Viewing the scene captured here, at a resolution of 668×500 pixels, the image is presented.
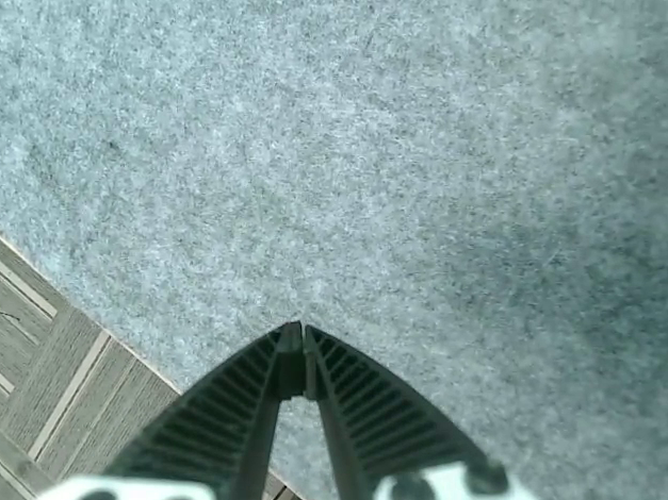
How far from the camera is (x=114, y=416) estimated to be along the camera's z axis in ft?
3.352

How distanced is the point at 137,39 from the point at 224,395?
18.3 centimetres

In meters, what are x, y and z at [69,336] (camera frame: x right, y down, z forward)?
(-0.563, 0.185, 1.024)

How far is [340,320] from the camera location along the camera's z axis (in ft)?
0.678

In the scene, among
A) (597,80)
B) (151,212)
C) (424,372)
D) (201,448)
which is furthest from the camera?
(151,212)

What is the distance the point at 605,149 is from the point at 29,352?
1.195 meters

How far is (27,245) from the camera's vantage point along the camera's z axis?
0.242 metres

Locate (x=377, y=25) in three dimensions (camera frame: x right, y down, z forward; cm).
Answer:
(1.7, -8.9, 19.1)

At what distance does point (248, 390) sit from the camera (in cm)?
10.2

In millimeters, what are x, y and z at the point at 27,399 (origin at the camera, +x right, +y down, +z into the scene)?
(-685, 334, 1069)

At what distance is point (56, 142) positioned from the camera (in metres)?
0.232

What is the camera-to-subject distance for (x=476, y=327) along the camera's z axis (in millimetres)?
193

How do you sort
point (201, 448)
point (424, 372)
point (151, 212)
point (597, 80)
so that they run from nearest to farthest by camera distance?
point (201, 448) < point (597, 80) < point (424, 372) < point (151, 212)

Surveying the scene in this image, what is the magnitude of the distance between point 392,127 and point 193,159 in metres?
0.090

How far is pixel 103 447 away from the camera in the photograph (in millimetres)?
1036

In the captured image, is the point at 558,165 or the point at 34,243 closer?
the point at 558,165

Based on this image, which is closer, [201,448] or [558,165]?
[201,448]

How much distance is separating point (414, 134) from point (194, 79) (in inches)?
3.95

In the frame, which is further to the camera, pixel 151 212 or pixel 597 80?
pixel 151 212

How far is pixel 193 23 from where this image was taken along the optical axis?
0.690ft

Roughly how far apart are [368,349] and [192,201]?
10.3 centimetres

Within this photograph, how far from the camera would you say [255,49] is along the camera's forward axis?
0.671 ft
